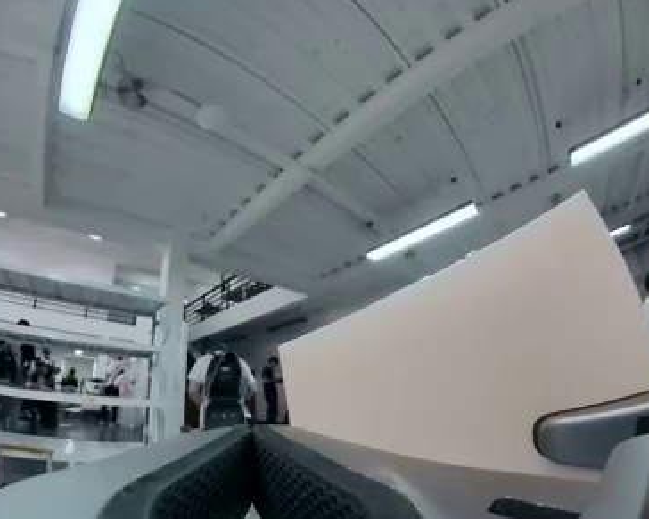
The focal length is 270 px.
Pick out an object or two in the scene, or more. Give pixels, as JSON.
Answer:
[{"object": "box", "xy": [469, 341]}]

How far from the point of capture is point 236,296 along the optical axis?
212.10 inches

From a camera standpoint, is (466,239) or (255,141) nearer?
(255,141)

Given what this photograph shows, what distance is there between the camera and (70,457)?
0.927 m

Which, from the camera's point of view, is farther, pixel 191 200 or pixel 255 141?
pixel 191 200

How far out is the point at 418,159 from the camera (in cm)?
250.7

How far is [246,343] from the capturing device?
18.861 feet

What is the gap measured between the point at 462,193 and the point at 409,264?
171.9 cm

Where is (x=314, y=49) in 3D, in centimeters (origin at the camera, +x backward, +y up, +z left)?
(-151.0, 130.6, -1.2)

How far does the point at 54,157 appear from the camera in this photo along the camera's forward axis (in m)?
1.521

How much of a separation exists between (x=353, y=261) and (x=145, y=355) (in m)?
3.102

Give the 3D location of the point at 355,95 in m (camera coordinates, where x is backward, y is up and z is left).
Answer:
(-1.857, 1.161, -0.266)

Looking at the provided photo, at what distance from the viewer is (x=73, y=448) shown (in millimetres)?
1068

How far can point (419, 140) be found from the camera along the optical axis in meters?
2.301

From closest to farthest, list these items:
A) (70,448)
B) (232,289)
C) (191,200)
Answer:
(70,448)
(191,200)
(232,289)

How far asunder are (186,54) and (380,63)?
122.3 centimetres

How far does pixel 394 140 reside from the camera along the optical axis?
7.449ft

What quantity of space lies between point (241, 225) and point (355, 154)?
1.277 m
